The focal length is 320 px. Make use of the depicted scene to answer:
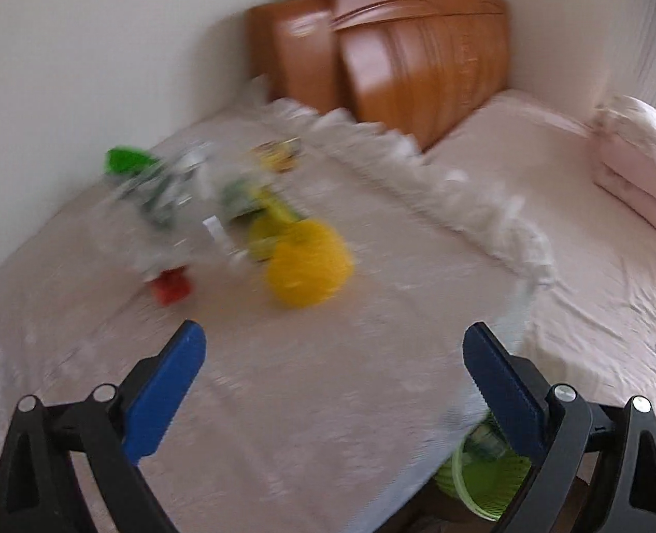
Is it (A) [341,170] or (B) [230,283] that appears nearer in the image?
(B) [230,283]

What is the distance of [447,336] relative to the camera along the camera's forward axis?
0.272 metres

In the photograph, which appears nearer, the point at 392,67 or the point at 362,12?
the point at 362,12

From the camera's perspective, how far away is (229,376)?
255 mm

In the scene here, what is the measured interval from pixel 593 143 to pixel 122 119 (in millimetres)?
1657

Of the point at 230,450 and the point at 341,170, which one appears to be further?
the point at 341,170

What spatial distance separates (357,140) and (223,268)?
0.260 m

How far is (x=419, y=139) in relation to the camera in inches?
33.52

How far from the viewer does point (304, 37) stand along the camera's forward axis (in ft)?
1.505

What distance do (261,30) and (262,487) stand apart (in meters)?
0.623

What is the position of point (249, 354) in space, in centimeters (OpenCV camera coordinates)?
(-6.9, 7.7, 26.7)

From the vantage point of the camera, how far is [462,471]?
1.971ft

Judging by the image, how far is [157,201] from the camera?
0.302 meters

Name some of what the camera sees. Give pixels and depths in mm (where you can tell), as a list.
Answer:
- lace-covered table (287, 395)
- green basket (482, 486): 570 mm

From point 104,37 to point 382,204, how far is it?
1.623 feet

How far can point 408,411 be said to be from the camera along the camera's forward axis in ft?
0.771

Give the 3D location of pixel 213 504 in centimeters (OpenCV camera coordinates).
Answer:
(-9.0, 19.0, 18.8)

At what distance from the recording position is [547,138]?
1.039m
